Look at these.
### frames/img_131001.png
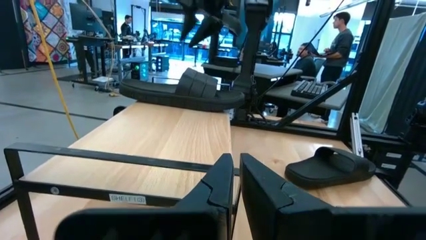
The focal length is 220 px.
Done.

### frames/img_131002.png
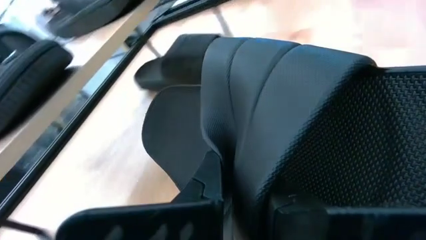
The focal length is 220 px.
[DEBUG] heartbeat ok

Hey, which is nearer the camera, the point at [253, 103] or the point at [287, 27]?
The point at [253, 103].
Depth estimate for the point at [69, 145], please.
0.47 m.
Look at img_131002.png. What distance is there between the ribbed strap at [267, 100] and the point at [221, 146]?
0.03 m.
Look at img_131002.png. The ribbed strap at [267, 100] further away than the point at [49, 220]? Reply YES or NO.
NO.
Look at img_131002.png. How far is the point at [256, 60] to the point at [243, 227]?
0.07 m.
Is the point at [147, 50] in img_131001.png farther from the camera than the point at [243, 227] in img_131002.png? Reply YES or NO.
YES.
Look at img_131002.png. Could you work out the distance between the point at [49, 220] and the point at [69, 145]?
0.18 m.
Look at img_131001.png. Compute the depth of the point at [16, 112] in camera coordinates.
2.88 m.
